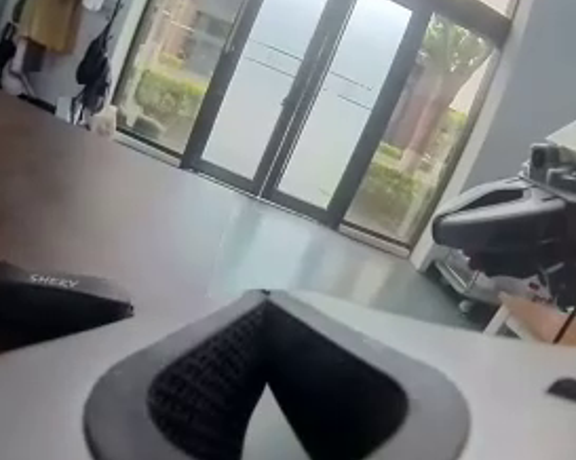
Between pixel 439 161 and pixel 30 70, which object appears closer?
pixel 30 70

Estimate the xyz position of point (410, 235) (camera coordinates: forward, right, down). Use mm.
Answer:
(3437, 1315, 93)

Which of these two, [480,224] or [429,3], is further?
[429,3]

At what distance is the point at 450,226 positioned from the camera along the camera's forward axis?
242mm

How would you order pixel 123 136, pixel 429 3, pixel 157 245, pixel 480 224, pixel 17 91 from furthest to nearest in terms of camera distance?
1. pixel 123 136
2. pixel 429 3
3. pixel 17 91
4. pixel 157 245
5. pixel 480 224

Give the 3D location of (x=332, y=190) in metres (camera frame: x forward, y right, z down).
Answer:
(3.190, 0.446, -0.379)

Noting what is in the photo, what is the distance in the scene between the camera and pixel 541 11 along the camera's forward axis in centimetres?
218.6

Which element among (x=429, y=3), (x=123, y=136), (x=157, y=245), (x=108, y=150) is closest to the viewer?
(x=157, y=245)

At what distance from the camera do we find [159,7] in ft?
7.839

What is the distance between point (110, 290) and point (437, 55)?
3338mm

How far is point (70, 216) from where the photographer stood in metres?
0.483

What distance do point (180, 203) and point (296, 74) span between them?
8.009ft

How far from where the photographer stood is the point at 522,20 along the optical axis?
2.295 metres

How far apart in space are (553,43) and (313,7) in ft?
8.190

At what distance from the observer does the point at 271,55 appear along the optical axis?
2.636 m

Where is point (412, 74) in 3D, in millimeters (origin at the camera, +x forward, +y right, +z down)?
(2722, 1240, -1429)

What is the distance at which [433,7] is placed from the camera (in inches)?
95.26

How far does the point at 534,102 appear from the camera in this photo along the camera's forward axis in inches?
100.67

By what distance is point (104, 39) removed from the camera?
1.992 m

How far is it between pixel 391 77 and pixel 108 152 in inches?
108.04

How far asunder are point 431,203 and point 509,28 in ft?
6.622

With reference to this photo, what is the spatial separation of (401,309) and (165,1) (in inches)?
134.08
